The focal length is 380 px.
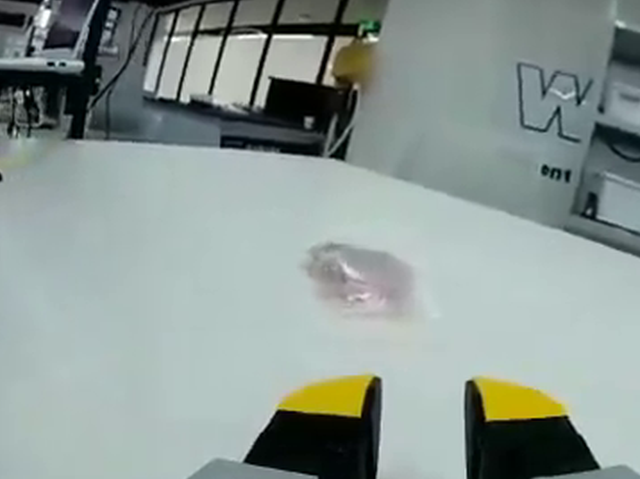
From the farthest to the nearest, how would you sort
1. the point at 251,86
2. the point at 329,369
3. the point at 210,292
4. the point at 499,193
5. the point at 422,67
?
1. the point at 251,86
2. the point at 422,67
3. the point at 499,193
4. the point at 210,292
5. the point at 329,369

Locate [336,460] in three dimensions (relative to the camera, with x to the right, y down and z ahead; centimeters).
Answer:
(0.1, 4.8, 7.3)

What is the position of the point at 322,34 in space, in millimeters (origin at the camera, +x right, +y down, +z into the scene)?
(-72, -2403, 4014)

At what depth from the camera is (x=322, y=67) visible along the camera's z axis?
13.358 feet

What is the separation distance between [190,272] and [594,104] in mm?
2168

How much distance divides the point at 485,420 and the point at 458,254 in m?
0.373

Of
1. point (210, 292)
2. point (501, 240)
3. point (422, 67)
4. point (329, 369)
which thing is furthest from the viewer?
point (422, 67)

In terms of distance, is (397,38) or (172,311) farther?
(397,38)

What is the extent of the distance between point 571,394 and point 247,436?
0.596 ft

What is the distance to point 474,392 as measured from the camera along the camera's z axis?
0.306ft

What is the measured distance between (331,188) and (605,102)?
203.9 centimetres

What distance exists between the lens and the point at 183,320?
199 mm

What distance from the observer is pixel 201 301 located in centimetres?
22.3

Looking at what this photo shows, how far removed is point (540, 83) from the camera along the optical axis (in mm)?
2253

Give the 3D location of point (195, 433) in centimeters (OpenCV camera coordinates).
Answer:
(-5.2, 7.4, 12.7)

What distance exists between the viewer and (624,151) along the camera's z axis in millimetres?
1961

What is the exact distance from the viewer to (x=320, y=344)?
0.208m

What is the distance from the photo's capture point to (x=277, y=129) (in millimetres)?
2564

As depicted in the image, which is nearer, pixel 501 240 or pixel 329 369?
pixel 329 369

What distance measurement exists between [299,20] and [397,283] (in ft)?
15.728

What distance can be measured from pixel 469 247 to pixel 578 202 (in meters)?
2.170

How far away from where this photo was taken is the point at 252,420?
14.2 cm

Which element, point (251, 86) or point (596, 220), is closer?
point (596, 220)
